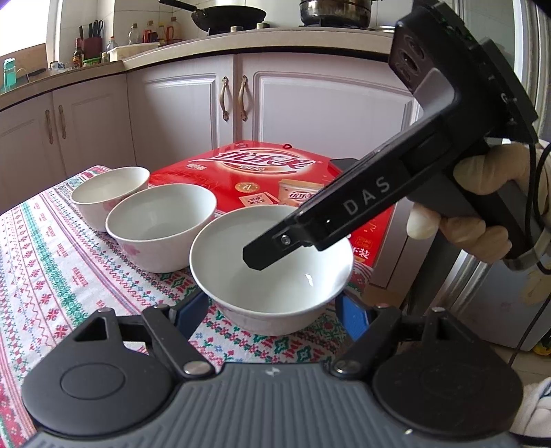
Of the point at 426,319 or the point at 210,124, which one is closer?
the point at 426,319

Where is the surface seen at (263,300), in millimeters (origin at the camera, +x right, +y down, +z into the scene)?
(-6, 48, 178)

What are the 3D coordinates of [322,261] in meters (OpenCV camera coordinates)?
(0.035, 0.021, 0.177)

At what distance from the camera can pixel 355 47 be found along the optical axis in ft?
1.46

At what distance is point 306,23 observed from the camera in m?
0.67

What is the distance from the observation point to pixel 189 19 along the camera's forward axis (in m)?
1.04

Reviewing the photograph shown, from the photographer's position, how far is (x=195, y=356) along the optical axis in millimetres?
63

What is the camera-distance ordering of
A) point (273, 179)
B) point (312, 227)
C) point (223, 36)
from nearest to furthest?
point (312, 227)
point (273, 179)
point (223, 36)

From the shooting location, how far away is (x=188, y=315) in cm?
11.3

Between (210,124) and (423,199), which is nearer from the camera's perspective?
(423,199)

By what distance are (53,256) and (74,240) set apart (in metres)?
0.04

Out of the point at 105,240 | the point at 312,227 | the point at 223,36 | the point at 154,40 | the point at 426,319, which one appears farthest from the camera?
the point at 154,40

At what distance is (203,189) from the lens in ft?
0.83

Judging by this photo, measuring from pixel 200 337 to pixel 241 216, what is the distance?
9.8 centimetres

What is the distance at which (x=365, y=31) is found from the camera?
1.338 ft

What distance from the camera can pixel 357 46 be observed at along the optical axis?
1.441 ft

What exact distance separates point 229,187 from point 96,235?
0.22m

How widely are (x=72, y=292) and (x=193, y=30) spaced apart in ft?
5.00

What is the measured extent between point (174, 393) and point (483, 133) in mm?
157

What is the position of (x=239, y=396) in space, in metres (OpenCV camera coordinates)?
(-0.007, 0.035, 0.046)

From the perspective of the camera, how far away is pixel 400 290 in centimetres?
78.2

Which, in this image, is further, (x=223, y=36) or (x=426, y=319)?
(x=223, y=36)

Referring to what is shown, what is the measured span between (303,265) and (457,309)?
18.19 inches
